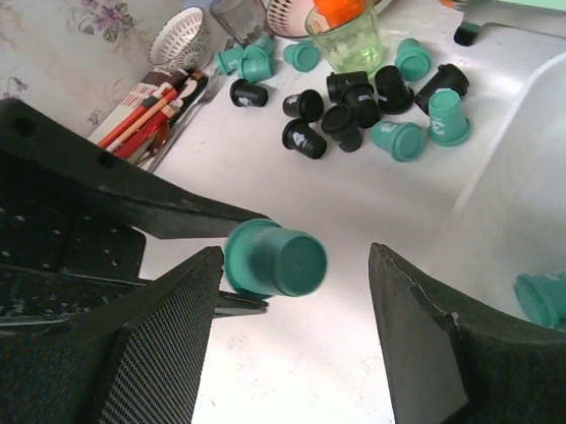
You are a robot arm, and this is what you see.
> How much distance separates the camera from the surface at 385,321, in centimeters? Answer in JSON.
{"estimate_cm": 12.0}
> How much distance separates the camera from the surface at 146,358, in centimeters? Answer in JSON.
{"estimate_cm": 8.1}
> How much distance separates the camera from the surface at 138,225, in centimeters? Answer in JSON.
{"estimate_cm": 20.3}
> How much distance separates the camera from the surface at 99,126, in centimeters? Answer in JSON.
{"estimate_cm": 70.5}
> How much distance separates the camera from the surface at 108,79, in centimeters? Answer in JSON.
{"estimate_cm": 69.3}
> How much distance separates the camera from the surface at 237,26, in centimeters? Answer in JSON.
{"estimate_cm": 54.5}
